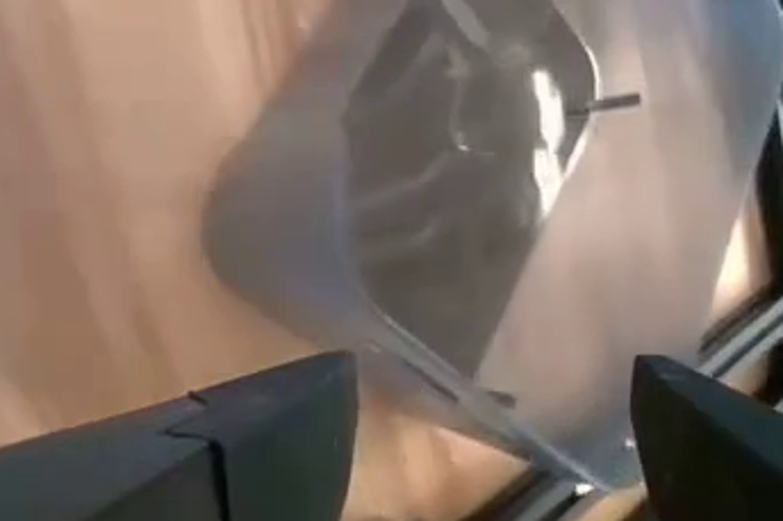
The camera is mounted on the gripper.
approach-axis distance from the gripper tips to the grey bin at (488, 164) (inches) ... 7.3
